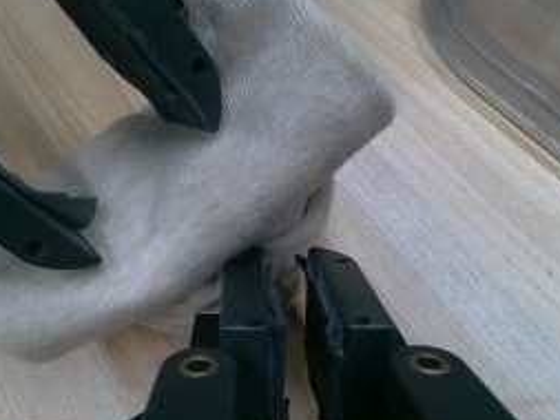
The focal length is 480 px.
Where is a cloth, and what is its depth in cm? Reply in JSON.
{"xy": [204, 193], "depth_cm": 8.3}
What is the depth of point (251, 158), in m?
0.083
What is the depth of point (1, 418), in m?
0.114
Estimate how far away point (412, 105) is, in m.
0.133
